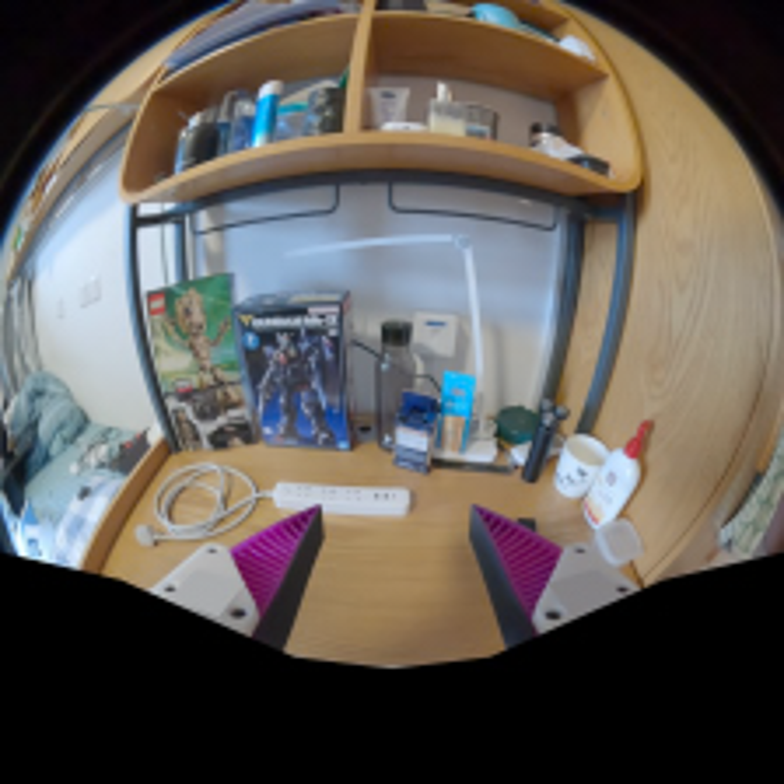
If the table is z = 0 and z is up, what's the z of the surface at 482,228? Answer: ~17.2 inches
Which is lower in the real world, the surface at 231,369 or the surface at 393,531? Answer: The surface at 393,531
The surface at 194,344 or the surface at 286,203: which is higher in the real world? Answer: The surface at 286,203
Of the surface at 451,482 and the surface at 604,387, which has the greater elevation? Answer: The surface at 604,387
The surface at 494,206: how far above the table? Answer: ~19.2 inches
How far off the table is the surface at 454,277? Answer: ~12.7 inches
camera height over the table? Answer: ~15.7 inches
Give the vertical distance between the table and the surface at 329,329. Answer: ~10.2 inches
